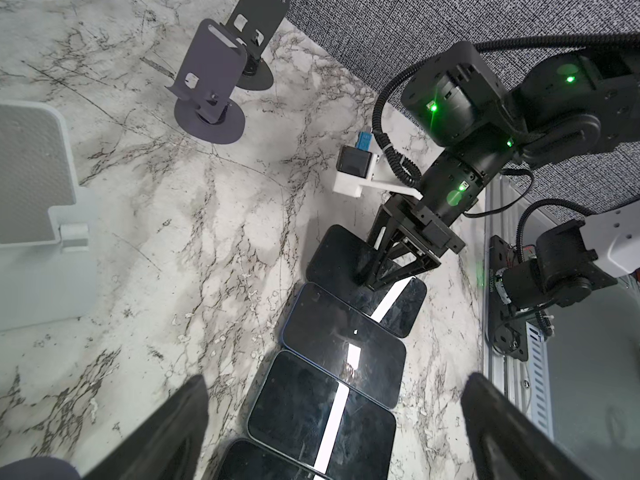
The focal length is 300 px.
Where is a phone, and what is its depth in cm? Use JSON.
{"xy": [317, 421], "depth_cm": 27.1}
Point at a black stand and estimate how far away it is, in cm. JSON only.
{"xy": [261, 8], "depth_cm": 38.3}
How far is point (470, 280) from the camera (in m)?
0.47
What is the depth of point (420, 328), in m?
0.39
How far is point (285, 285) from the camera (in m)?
0.33
